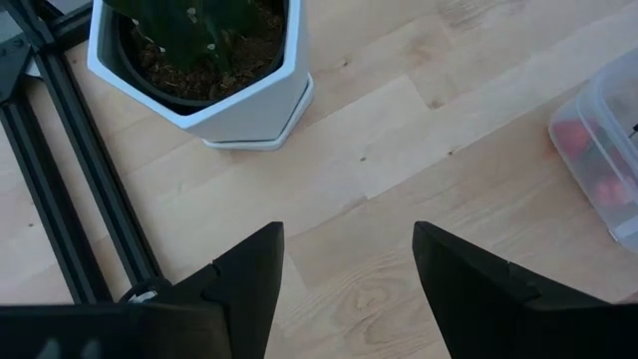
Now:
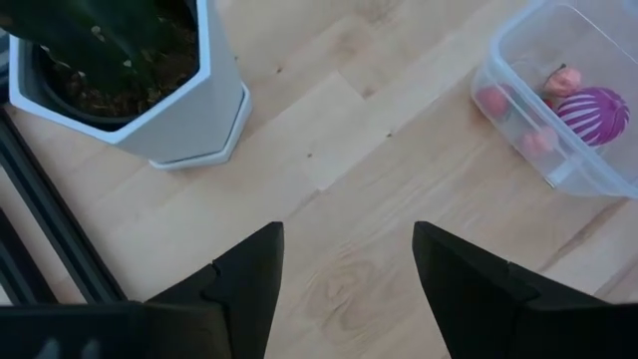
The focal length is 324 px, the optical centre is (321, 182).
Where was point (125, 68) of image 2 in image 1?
[206, 49]
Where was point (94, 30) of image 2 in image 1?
[189, 11]
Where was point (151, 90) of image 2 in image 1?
[225, 74]
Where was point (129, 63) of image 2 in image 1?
[212, 46]
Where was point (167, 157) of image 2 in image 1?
[221, 137]
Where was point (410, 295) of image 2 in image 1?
hidden
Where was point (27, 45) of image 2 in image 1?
[109, 7]
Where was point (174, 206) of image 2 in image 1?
[218, 186]
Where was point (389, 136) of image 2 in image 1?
[449, 154]
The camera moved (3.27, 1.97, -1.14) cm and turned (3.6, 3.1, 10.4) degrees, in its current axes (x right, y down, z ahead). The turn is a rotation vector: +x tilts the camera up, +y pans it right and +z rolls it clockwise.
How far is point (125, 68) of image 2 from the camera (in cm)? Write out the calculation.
Match in image 1: (206, 49)
Lens distortion: small
With the camera's turn undone = (206, 49) rotated by (-3.6, -3.1, -10.4) degrees = (168, 94)
Parallax in x = 168 - 125 = 43 px
Pixels from centre = 168 - 321 = -153 px
Depth = (focal length · move right - pixels from centre · move ahead) / parallax = (324 · 3.27 - (-153) · (-1.14)) / 43 = (1059.48 - 174.42) / 43 = 885.06 / 43 = 20.6 cm
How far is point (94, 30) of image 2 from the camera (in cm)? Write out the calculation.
Match in image 1: (189, 11)
Lens distortion: small
With the camera's turn undone = (189, 11) rotated by (-3.6, -3.1, -10.4) degrees = (145, 60)
Parallax in x = 145 - 94 = 51 px
Pixels from centre = 145 - 321 = -176 px
Depth = (focal length · move right - pixels from centre · move ahead) / parallax = (324 · 3.27 - (-176) · (-1.14)) / 51 = (1059.48 - 200.64) / 51 = 858.84 / 51 = 16.8 cm
